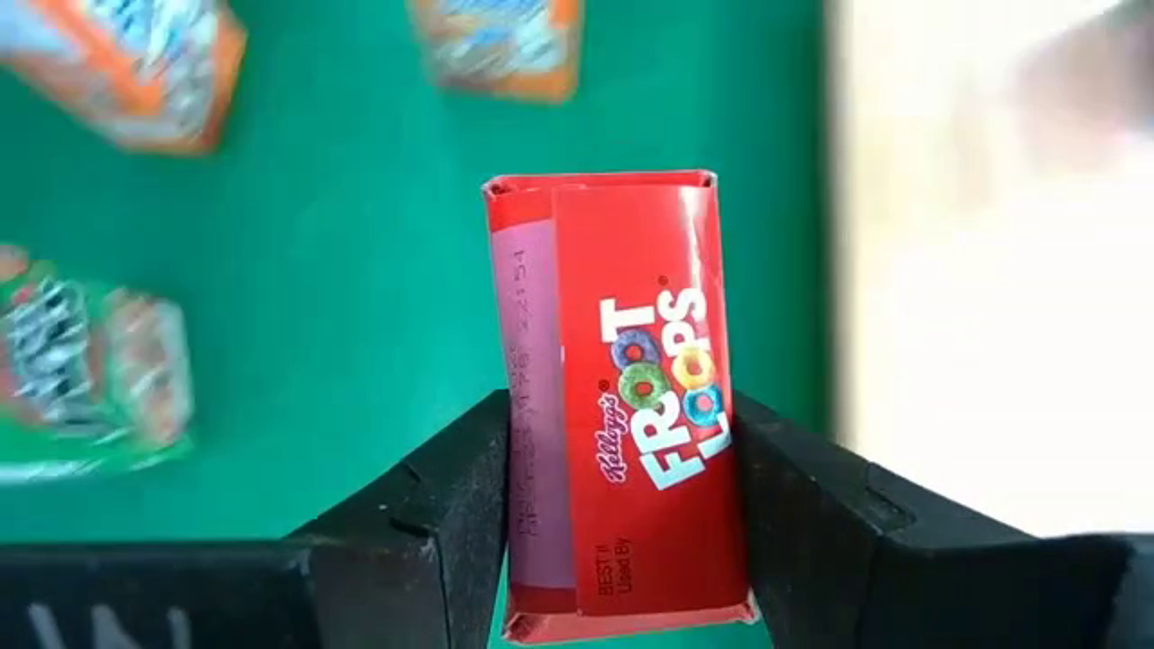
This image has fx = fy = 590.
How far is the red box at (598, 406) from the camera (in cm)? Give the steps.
Real span: about 3.3 cm
Edge pixels: (513, 410), (731, 400)
Apparent span = sqrt((731 - 513)^2 + (410 - 400)^2) = 218 px
Depth = focal length * real span / apparent span = 590 * 3.3 / 218 = 8.9 cm
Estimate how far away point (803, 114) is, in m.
0.31
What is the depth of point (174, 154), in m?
0.29
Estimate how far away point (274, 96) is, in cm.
30.1
